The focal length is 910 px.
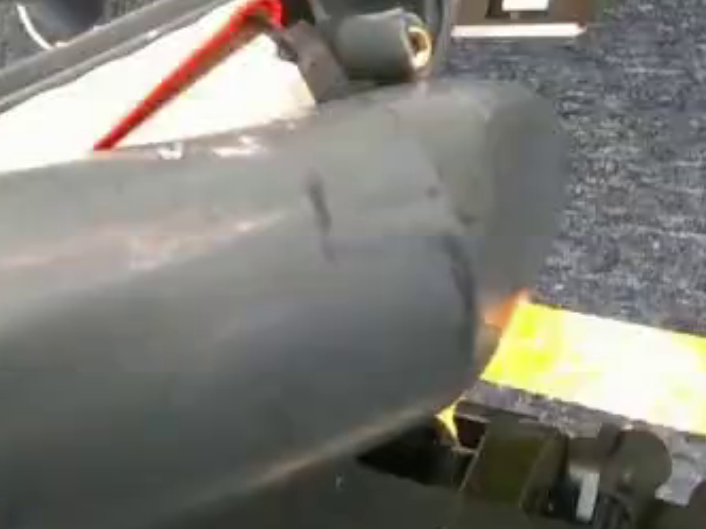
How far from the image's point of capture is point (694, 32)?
0.60m

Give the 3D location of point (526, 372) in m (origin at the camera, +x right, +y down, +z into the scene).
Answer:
(0.099, 0.062, 0.568)

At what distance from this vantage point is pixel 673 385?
21.28 inches

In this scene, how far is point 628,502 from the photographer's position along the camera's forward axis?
0.21 metres

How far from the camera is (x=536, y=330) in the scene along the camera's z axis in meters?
0.57

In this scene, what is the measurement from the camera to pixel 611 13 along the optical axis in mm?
619

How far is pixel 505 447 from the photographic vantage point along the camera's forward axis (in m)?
0.20

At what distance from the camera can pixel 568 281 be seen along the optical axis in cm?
57.5

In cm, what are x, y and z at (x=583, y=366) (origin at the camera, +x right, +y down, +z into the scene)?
(12.9, 5.7, 55.9)

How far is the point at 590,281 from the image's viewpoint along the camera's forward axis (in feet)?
1.87

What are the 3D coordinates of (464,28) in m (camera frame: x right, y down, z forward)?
(0.077, -0.167, 0.648)

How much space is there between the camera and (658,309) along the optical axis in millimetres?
555
